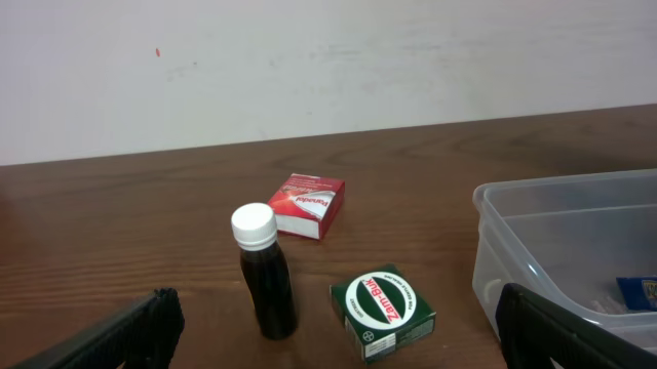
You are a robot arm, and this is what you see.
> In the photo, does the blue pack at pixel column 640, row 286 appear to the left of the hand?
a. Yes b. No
b.
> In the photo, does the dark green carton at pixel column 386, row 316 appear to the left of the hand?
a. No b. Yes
a.
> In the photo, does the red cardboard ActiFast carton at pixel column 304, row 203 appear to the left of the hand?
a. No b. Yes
b.
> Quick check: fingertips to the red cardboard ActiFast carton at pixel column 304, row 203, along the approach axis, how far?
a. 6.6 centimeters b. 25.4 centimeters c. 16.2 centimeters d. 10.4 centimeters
b.
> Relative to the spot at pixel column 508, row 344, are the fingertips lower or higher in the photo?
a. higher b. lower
a.
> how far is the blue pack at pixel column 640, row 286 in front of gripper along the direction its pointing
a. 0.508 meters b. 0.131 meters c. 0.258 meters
b.
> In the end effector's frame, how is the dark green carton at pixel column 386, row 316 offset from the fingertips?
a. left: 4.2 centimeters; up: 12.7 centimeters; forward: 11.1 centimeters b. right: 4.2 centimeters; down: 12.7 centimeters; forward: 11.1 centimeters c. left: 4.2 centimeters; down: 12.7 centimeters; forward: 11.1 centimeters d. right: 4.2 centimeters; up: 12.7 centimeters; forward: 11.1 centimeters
b.
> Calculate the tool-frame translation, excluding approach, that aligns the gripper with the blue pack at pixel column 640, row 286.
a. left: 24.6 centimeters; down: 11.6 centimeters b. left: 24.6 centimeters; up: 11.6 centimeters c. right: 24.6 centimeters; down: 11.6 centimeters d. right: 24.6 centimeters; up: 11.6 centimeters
c.
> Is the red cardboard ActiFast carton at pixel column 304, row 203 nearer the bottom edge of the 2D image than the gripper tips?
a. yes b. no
b.
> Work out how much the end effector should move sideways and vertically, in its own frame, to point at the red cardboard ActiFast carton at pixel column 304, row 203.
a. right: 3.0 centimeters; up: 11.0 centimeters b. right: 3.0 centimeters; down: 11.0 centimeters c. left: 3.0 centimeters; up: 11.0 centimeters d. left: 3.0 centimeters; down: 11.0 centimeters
d.
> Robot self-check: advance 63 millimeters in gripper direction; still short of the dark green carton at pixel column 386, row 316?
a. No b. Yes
b.
